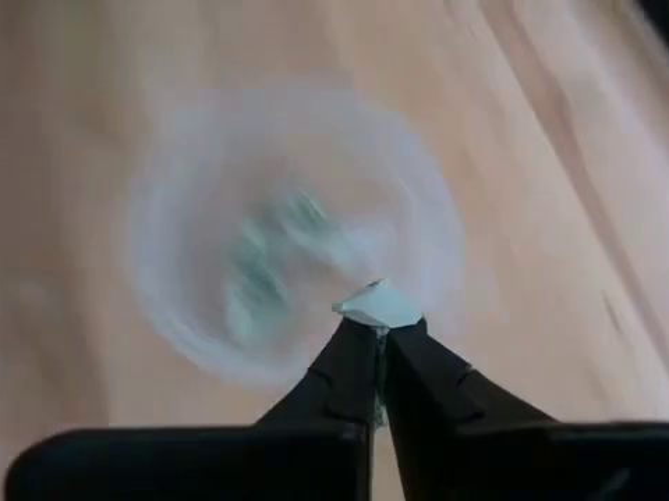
the surface at column 446, row 414 or the surface at column 289, row 237 nearer to camera
the surface at column 446, row 414
Which sits further from the lens, the surface at column 622, row 201 or the surface at column 227, row 379?
the surface at column 622, row 201
Depth of the surface at column 250, row 130 from the viewer, in millimetres?
approx. 217 mm
distance from camera to the surface at column 300, row 252, in millimetres?
approx. 196 mm
What depth does the camera see the surface at column 602, row 199 at, in millimetres?
approx. 213 mm
How far is the surface at column 300, row 252 away from the surface at column 289, row 237, in millimetres?
approx. 9 mm
The surface at column 622, row 201 and the surface at column 250, row 130: distance, in millimetres?
approx. 181 mm
